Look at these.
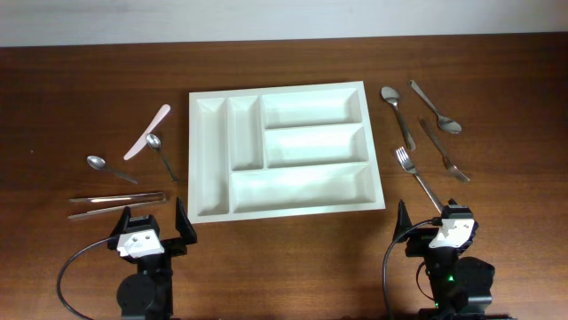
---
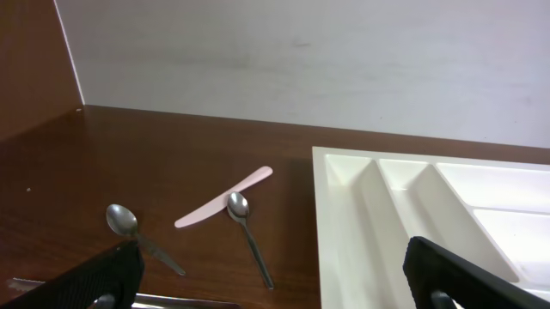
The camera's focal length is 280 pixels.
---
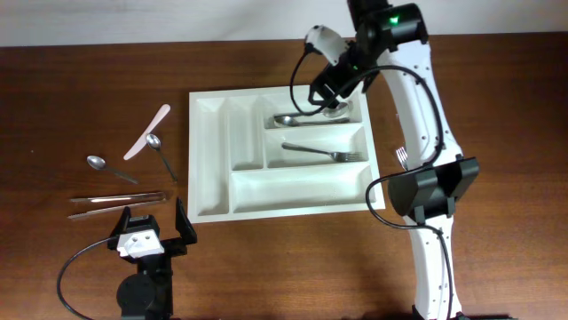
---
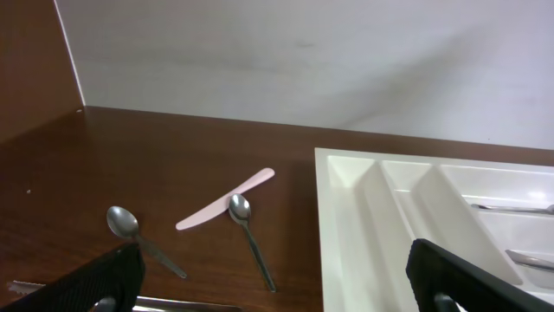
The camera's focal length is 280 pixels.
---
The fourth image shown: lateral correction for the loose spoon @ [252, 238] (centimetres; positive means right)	-3.0
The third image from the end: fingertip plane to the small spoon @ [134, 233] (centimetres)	17.9
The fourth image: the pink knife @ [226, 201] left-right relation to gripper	left
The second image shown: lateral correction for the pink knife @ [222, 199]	left
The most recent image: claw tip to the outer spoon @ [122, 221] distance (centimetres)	28.9
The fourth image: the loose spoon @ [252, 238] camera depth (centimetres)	32.8
